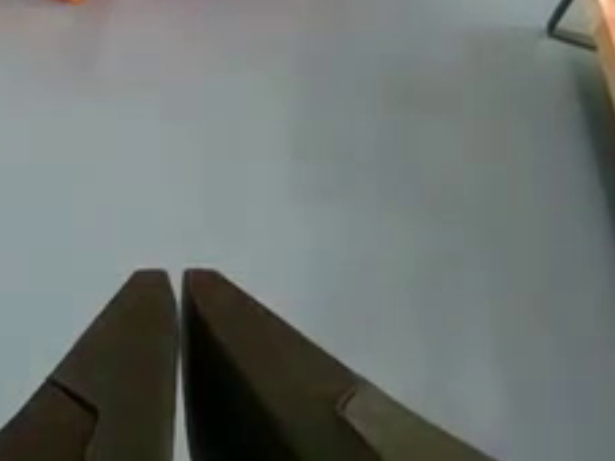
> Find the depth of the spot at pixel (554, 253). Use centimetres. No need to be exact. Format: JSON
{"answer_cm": 42}
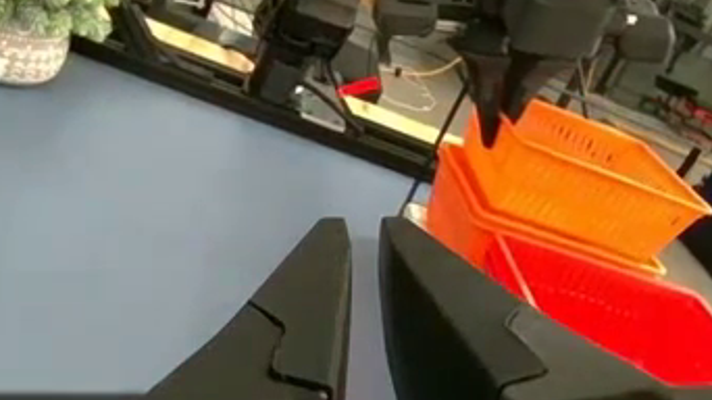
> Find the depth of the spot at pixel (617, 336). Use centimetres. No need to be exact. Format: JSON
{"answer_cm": 46}
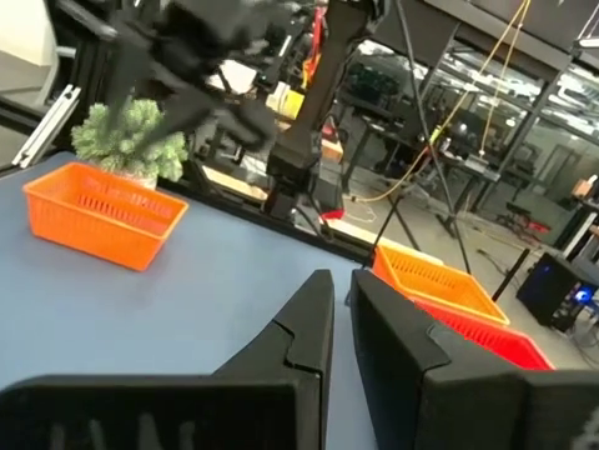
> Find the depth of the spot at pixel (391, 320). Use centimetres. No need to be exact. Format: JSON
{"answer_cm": 7}
